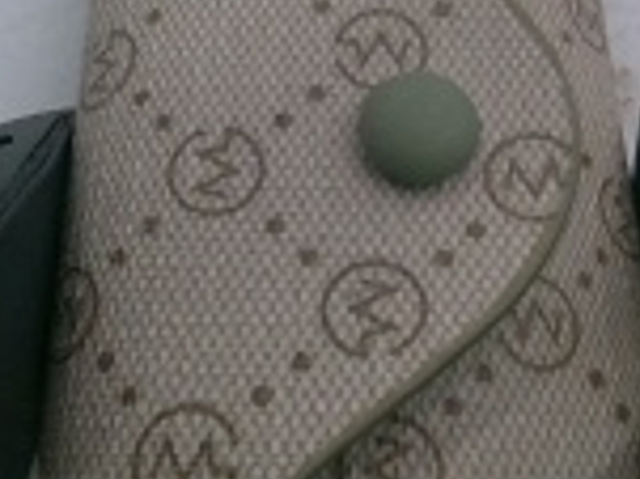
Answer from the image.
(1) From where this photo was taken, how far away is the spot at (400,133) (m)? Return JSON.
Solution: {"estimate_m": 0.078}
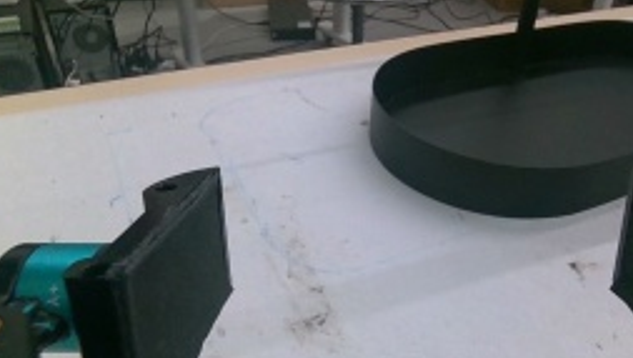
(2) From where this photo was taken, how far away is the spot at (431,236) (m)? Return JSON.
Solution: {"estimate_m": 0.252}
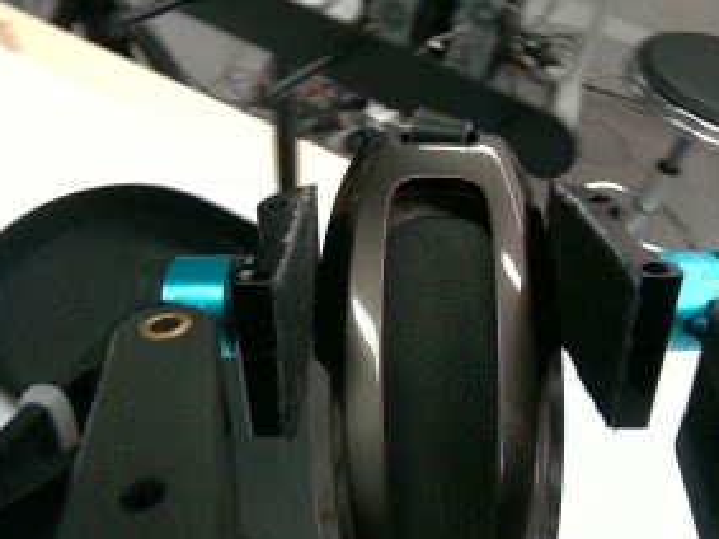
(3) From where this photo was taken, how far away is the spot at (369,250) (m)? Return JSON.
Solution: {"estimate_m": 0.088}
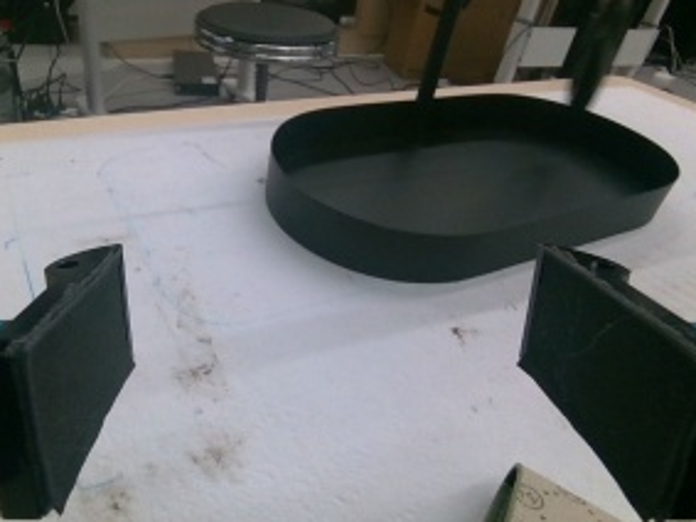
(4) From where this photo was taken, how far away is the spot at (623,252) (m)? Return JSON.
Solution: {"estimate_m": 0.344}
